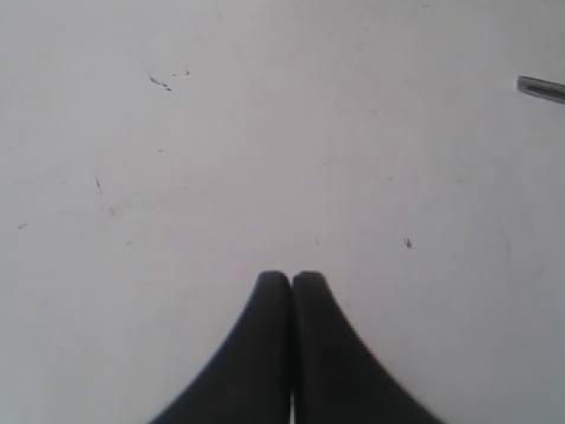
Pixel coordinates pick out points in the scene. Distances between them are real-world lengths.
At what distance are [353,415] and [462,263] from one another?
19.3cm

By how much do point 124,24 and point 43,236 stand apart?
0.146 metres

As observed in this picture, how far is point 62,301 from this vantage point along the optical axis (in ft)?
0.734

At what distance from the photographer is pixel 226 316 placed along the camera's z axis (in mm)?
227

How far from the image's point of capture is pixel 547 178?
0.288 m

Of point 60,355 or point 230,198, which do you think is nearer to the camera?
point 60,355

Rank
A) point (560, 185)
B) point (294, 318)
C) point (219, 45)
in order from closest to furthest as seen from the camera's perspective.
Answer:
1. point (294, 318)
2. point (560, 185)
3. point (219, 45)

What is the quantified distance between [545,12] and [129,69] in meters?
0.271

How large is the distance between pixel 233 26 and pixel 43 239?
0.169 m

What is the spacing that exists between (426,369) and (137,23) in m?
0.239

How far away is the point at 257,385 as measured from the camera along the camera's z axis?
7.9cm

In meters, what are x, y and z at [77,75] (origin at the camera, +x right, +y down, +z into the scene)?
(-0.105, -0.070, 0.298)

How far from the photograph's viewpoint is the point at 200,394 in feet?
0.253

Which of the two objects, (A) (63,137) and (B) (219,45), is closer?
(A) (63,137)

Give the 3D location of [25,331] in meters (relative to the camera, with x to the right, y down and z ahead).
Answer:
(-0.092, 0.042, 0.215)

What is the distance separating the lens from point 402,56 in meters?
0.336

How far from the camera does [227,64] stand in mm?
315

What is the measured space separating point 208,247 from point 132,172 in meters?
0.053

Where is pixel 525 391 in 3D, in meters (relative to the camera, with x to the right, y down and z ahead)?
(0.088, 0.065, 0.222)

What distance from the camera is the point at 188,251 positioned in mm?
242

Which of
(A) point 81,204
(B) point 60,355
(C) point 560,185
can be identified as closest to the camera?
(B) point 60,355

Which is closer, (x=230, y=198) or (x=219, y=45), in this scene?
(x=230, y=198)

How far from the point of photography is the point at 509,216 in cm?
27.1
